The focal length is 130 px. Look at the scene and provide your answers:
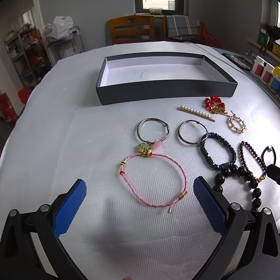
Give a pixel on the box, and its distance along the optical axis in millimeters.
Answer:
(165,91), 232 millimeters

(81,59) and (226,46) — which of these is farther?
(226,46)

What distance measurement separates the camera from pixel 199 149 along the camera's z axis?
0.176 metres

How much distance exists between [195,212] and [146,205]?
5.9 centimetres

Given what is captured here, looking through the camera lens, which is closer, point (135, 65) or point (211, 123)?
point (211, 123)

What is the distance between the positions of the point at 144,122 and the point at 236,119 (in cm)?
18.2

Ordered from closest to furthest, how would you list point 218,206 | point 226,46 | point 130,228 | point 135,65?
point 218,206 < point 130,228 < point 135,65 < point 226,46

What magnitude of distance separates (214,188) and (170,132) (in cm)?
10.2

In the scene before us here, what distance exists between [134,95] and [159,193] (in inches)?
6.69

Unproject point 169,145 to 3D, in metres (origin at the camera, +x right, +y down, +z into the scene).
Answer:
(0.042, 0.009, 0.183)

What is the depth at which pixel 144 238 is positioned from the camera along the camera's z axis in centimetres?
11.5

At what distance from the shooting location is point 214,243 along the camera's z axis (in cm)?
10.0

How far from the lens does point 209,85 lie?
0.731ft

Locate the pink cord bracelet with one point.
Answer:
(155,178)

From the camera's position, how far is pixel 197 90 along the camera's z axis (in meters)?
0.233

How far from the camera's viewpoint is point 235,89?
228 mm

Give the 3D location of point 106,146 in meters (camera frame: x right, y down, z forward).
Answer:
(-0.049, 0.009, 0.187)

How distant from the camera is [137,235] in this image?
0.385ft

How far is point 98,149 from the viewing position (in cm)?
18.5
